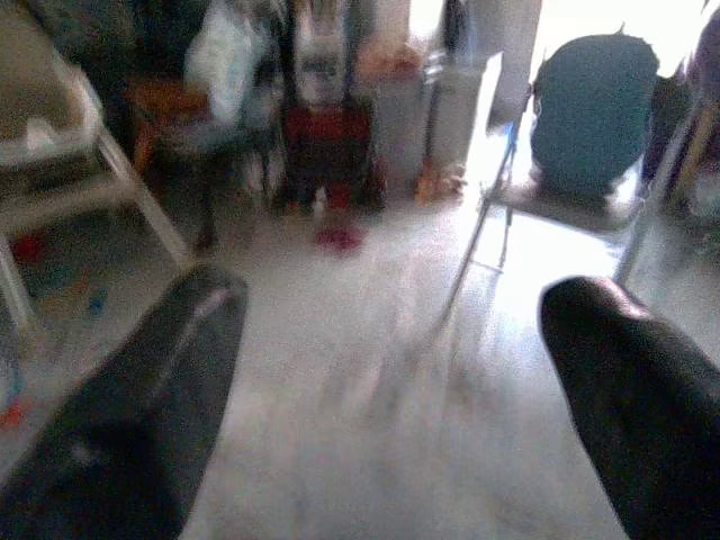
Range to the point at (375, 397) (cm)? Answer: It's about 115.2 centimetres away.
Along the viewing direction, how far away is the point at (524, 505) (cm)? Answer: Maybe 92.9 centimetres.
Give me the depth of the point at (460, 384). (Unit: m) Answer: Its depth is about 1.203 metres.
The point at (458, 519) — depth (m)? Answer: It's about 0.901 metres away.
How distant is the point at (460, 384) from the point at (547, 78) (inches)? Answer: roughly 33.4 inches
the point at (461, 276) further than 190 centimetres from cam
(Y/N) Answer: N
